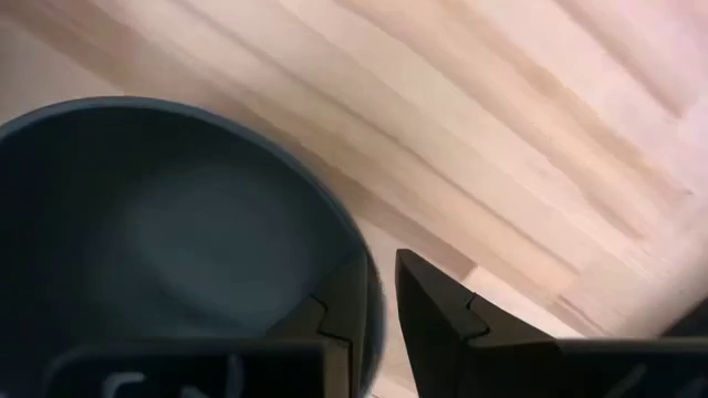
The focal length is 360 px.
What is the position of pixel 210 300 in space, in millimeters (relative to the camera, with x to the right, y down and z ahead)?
(-68, 48, 173)

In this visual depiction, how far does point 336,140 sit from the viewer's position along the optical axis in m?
0.183

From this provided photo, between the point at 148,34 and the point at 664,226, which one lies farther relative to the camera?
the point at 664,226

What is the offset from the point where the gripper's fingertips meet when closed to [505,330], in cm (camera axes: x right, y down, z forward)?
(1.6, 0.3, -4.8)

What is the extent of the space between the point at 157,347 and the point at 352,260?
63 mm

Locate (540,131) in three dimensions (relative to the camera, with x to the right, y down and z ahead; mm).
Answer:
(99, -37, 187)

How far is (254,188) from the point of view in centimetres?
16.0

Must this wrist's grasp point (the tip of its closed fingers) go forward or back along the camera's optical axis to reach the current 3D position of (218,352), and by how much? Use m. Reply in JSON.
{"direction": "back", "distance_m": 0.074}

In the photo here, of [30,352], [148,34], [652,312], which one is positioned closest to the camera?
[30,352]

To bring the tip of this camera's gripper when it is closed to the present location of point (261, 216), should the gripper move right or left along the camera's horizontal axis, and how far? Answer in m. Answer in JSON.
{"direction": "left", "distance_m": 0.052}

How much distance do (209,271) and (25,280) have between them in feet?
0.224

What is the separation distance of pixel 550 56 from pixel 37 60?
0.251 metres

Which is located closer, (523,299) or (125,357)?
(125,357)

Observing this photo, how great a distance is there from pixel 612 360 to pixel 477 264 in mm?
179

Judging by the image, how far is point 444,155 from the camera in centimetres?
18.8

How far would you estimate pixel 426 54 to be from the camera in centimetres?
17.5

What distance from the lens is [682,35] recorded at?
0.173m

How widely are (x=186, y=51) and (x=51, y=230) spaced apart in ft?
0.321

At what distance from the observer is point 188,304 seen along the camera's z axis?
0.172 meters

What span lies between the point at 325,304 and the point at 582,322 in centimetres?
22.2

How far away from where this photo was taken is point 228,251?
0.554ft

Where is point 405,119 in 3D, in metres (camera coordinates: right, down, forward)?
(0.027, -0.041, 0.182)

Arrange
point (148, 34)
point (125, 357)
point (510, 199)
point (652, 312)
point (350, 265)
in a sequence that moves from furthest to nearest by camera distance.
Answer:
point (652, 312)
point (510, 199)
point (148, 34)
point (350, 265)
point (125, 357)

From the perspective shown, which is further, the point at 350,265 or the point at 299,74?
the point at 299,74

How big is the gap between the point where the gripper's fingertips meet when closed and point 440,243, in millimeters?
100

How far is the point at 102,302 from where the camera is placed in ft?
0.520

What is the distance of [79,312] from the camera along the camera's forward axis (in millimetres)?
153
